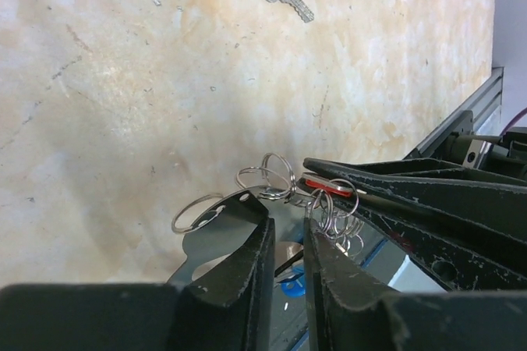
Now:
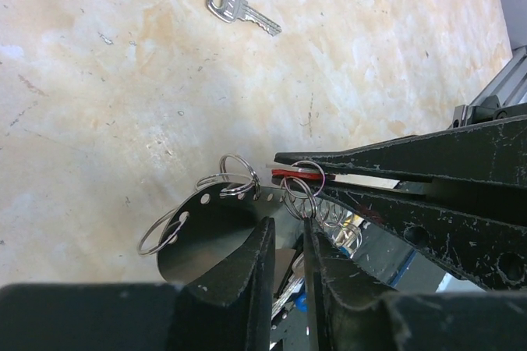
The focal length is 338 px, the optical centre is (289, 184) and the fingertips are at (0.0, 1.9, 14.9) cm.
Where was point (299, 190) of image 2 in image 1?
[324, 199]
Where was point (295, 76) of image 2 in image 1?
[316, 66]
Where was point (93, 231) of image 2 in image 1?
[117, 197]
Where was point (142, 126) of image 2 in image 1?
[176, 97]
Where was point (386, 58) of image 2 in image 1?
[393, 61]
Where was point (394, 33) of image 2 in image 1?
[405, 37]
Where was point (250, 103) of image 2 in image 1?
[275, 87]
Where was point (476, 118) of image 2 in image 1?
[491, 156]
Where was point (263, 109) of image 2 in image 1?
[284, 95]
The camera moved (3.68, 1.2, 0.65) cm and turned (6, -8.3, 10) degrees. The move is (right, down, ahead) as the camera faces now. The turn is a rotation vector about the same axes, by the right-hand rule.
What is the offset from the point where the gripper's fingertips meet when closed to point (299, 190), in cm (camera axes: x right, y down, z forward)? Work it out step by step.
In image 1: (324, 199)
Lens distortion: small
Corrected for the turn = (324, 199) rotated by (-6, 8.3, -10) degrees = (380, 225)
Parallax in x = 380 - 299 = 81 px
Pixels from centre = 380 - 289 = 91 px
Depth = (focal length * move right - pixels from centre * move ahead) / parallax = (338 * 3.68 - 91 * 0.65) / 81 = (1243.84 - 59.15) / 81 = 1184.69 / 81 = 14.6 cm
Right of the camera = (x - centre x) * depth / focal length = (299 - 289) * 14.6 / 338 = 0.4 cm
Down from the camera = (y - centre y) * depth / focal length = (190 - 184) * 14.6 / 338 = 0.3 cm
From the fingertips = (right, down, depth) - fingertips = (0.4, 0.3, 14.6) - (0.0, 1.9, 14.9) = (0.4, -1.6, -0.3) cm
Is that point where the fingertips would close? maybe
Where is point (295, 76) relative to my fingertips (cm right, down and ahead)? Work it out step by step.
In image 1: (316, 66)
Lens distortion: small
Corrected for the turn = (316, 66) rotated by (-6, 8.3, -10) degrees = (347, 96)
Parallax in x = 347 - 295 = 52 px
Pixels from centre = 347 - 289 = 58 px
Depth = (focal length * move right - pixels from centre * move ahead) / parallax = (338 * 3.68 - 58 * 0.65) / 52 = (1243.84 - 37.7) / 52 = 1206.14 / 52 = 23.2 cm
Right of the camera = (x - centre x) * depth / focal length = (295 - 289) * 23.2 / 338 = 0.4 cm
Down from the camera = (y - centre y) * depth / focal length = (76 - 184) * 23.2 / 338 = -7.4 cm
From the fingertips = (right, down, depth) - fingertips = (0.4, -7.4, 23.2) - (0.0, 1.9, 14.9) = (0.4, -9.3, 8.3) cm
Is that point where the fingertips would close? no
